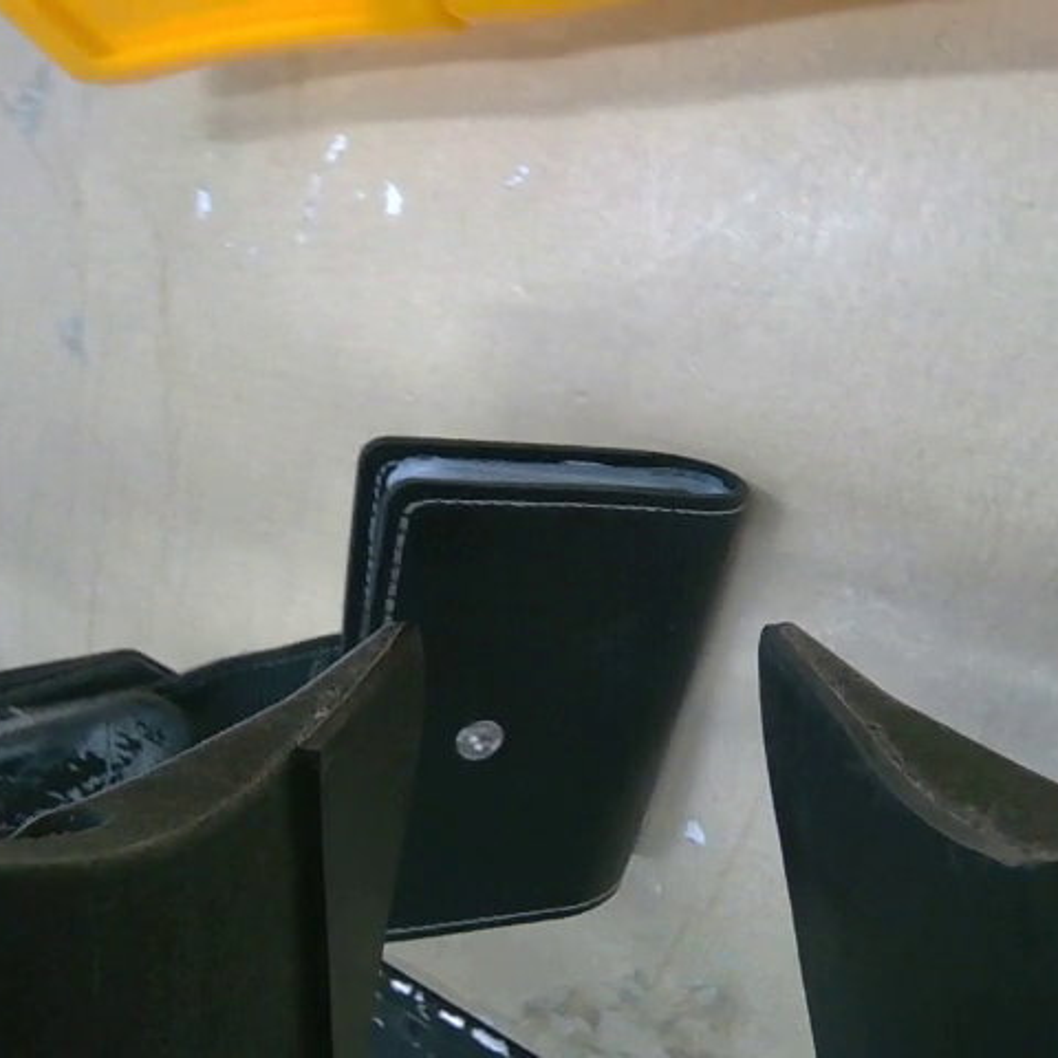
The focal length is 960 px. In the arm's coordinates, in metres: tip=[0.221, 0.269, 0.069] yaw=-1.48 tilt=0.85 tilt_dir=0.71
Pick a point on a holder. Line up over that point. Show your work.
Holder: at (563, 598)
Going straight down, the gripper lands at: (729, 572)
Gap right in the image ≈ -0.022 m
Gap up in the image ≈ -0.003 m
Image right, in the arm's axes = (cos(yaw), sin(yaw)) = (cos(-1.48), sin(-1.48)) = (0.091, -0.996)
Image up, in the arm's axes = (-sin(yaw), cos(yaw)) = (0.996, 0.091)
Move = gap right * image right + gap up * image up = -0.022 * (0.091, -0.996) + (-0.003) * (0.996, 0.091) = (-0.005, 0.022) m
Target = tip + move = (0.221, 0.269) + (-0.005, 0.022) = (0.216, 0.291) m
Distance to move = sqrt((-0.005)^2 + 0.022^2) = 0.023 m
Lined up before the move (within 0.02 m)? 0.023 >= 0.02, so no
